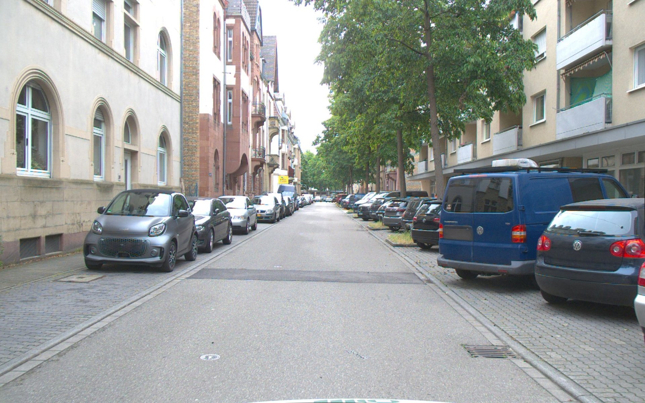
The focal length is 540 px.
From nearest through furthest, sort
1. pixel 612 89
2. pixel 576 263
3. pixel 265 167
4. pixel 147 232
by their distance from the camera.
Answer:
pixel 576 263, pixel 147 232, pixel 612 89, pixel 265 167

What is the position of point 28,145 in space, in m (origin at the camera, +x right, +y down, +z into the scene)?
(-7.49, -1.25, 13.59)

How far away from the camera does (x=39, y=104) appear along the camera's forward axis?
1264 cm

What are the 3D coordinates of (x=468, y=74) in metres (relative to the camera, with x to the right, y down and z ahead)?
(4.43, -3.72, 17.05)

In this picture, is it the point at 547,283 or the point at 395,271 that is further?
the point at 395,271

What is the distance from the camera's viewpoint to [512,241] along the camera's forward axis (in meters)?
8.79

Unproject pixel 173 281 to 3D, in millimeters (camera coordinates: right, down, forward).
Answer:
(-2732, 1397, 9594)

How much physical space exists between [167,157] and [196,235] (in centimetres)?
999

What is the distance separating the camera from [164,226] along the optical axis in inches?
411

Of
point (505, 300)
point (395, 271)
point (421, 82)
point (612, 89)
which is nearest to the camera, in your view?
point (505, 300)

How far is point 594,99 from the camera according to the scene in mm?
19579

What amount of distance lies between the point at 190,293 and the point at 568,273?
5.51 m

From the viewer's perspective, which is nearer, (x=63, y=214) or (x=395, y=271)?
(x=395, y=271)

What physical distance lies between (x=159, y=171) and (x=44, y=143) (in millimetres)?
8561

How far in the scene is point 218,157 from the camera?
31700 mm

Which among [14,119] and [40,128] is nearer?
[14,119]

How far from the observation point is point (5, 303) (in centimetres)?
736

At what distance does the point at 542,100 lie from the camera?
25648mm

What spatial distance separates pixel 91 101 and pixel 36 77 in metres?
2.76

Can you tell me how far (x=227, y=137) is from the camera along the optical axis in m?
33.0

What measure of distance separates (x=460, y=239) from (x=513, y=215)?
1.08 meters

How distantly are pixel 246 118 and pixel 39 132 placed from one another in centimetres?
2402

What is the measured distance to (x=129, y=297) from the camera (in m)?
8.08
